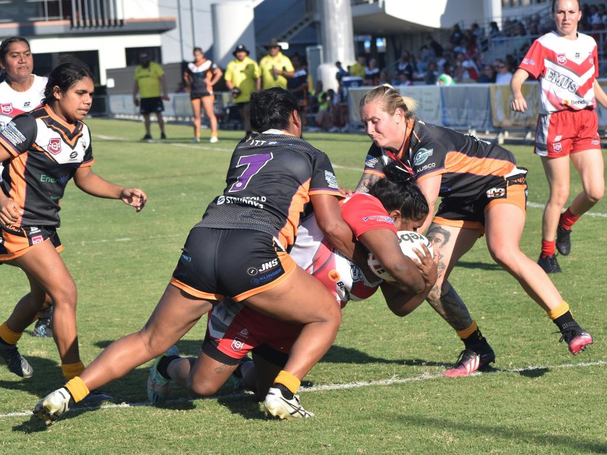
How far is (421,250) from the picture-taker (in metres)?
4.70

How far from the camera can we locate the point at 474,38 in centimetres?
3238

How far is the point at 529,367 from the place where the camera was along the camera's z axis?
5.27 meters

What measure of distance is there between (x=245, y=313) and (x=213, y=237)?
0.52 meters

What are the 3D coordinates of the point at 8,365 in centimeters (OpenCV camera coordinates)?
(-179, 84, 554)

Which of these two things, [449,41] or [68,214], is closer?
[68,214]

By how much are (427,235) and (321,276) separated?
3.71 ft

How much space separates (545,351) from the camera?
18.3ft

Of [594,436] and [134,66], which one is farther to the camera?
[134,66]

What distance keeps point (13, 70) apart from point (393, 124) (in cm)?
281

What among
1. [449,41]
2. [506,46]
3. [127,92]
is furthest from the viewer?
[127,92]

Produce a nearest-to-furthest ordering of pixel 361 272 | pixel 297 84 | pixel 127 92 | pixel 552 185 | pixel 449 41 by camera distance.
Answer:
pixel 361 272 < pixel 552 185 < pixel 297 84 < pixel 449 41 < pixel 127 92

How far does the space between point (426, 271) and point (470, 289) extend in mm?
2785

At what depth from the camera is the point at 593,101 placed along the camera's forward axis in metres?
8.05

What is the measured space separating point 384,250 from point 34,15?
189ft

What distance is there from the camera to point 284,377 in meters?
4.43

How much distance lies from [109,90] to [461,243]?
4522cm

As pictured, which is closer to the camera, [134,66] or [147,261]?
[147,261]

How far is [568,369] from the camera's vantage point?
16.9 ft

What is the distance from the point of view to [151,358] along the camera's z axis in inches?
181

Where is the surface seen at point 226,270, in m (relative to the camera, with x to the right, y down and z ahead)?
(-0.37, 0.20, 4.31)

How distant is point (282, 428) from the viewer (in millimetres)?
4398

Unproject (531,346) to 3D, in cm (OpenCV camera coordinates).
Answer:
(142, 74, 570)
